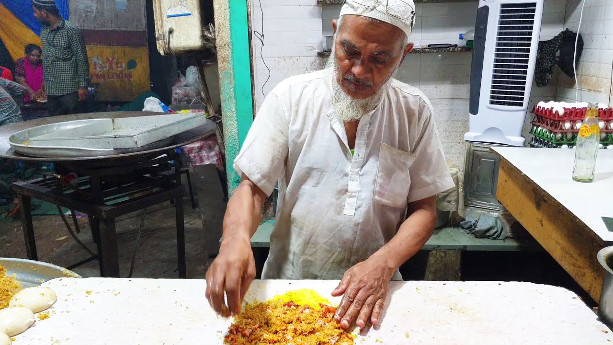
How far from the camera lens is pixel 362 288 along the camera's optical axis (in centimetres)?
141

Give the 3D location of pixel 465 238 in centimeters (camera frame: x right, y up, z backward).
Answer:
(128, -53, -331)

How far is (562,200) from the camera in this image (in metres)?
1.95

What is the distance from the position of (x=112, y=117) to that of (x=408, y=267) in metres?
2.96

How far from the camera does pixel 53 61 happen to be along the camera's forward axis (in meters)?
5.60

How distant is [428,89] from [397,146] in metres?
2.68

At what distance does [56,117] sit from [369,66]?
3492mm

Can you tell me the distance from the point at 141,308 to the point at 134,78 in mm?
5373

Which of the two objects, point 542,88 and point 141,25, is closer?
point 542,88

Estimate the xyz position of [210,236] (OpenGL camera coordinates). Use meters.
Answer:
(-1.06, -0.71, -4.54)

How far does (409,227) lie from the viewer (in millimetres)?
1707

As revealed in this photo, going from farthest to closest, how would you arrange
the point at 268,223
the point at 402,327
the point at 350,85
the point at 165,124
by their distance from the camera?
1. the point at 268,223
2. the point at 165,124
3. the point at 350,85
4. the point at 402,327

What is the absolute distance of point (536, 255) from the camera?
11.3 feet

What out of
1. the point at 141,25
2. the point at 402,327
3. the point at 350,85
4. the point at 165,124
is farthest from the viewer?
the point at 141,25

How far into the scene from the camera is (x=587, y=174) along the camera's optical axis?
7.18 ft

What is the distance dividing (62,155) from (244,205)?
65.1 inches

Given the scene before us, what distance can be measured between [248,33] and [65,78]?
10.6 ft

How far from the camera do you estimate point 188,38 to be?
4258 mm

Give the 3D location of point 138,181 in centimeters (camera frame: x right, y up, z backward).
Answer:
(-125, -7, -307)

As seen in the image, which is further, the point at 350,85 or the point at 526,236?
the point at 526,236

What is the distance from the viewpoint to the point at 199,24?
13.8 feet

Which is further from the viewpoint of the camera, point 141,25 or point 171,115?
point 141,25

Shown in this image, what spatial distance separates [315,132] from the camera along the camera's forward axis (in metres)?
1.70
